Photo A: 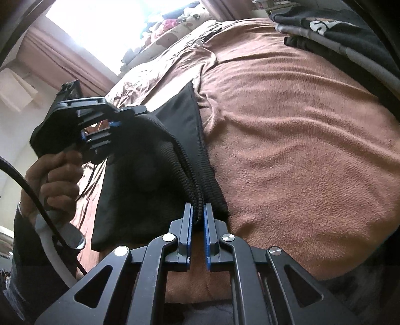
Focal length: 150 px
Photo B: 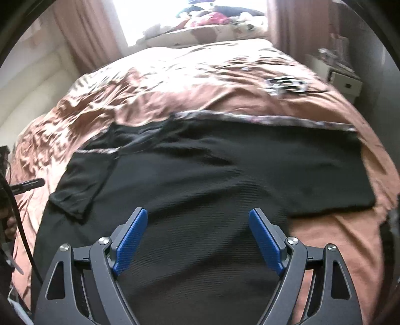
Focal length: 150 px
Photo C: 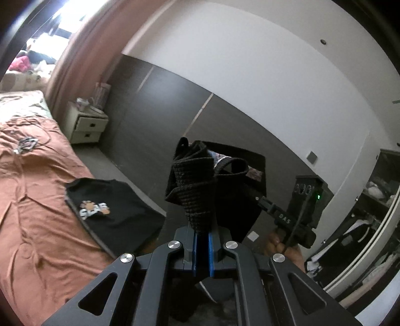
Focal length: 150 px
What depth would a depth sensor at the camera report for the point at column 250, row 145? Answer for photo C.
1.129 m
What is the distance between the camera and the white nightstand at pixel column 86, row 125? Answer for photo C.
1.109 m
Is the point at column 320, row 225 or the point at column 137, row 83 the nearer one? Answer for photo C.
The point at column 320, row 225
